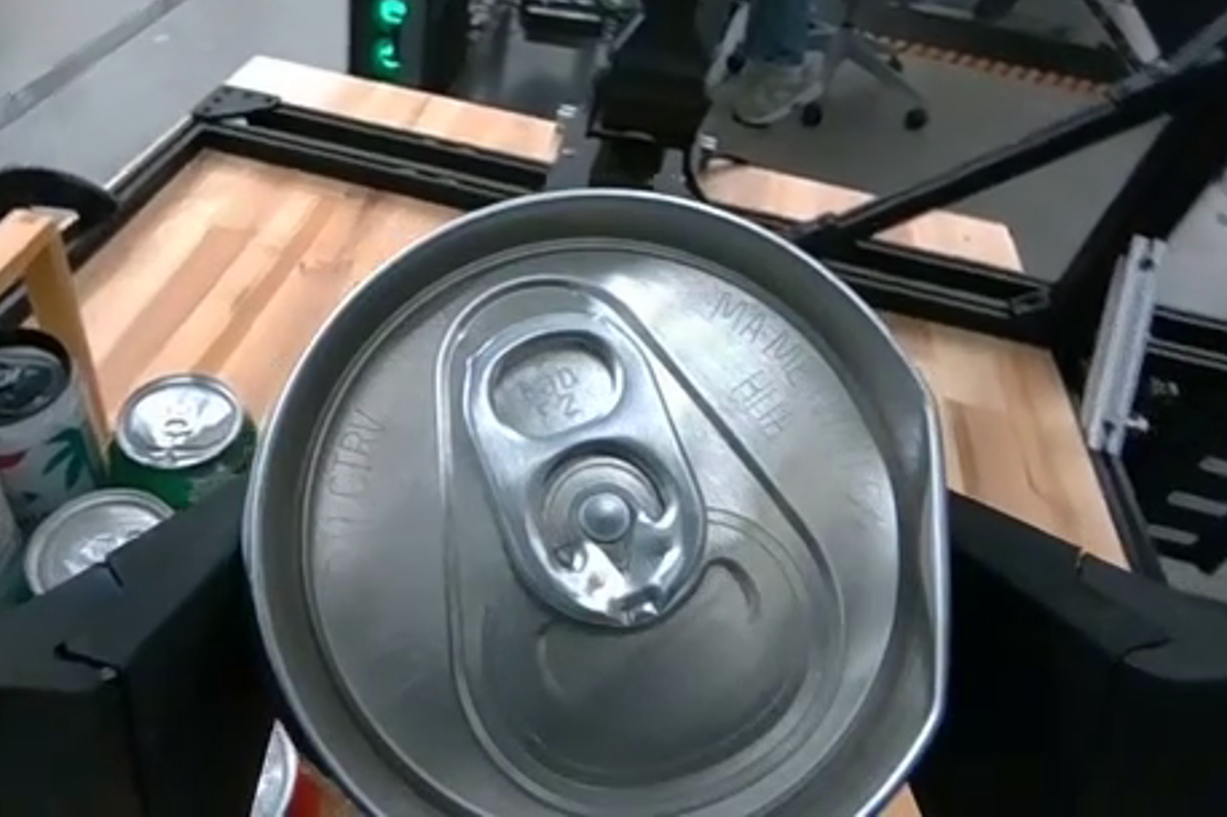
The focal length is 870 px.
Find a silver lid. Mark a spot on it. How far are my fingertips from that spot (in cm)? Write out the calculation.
Where the fingertips would meet: pixel (568, 493), depth ≈ 11.0 cm
Silver lid: pixel (180, 416), depth ≈ 37.4 cm
Ahead = object depth − fingertip depth = 37.4 − 11.0 = 26.4 cm
Right of the fingertips ≈ -14.2 cm
Down from the fingertips ≈ 1.3 cm
Total distance = √(ahead² + right² + down²) = √(26.4² + (-14.2)² + 1.3²) = 30.0 cm
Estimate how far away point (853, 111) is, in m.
3.00
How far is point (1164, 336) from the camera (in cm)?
69.5
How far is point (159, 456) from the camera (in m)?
0.36
